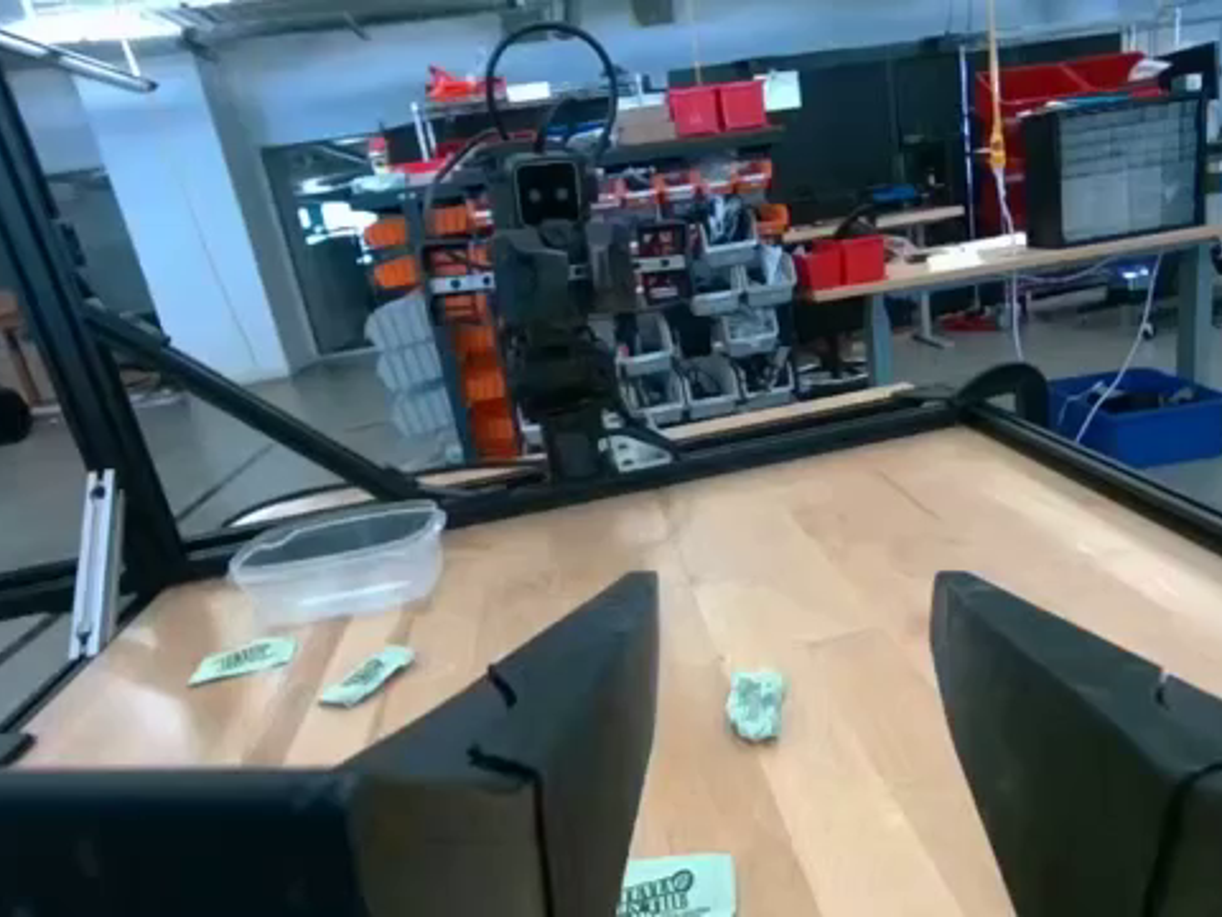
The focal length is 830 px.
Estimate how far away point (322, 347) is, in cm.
505.0
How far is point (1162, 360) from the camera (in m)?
3.186
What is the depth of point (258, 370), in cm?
495.5
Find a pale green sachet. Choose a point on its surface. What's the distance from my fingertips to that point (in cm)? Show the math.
Where the fingertips would meet: at (794, 604), depth ≈ 10.9 cm
Pale green sachet: at (390, 661), depth ≈ 50.3 cm
Ahead = object depth - fingertip depth = 50.3 - 10.9 = 39.4 cm
Right of the fingertips ≈ -20.8 cm
Down from the fingertips ≈ 10.2 cm
Distance = √(ahead² + right² + down²) = √(39.4² + (-20.8)² + 10.2²) = 45.7 cm
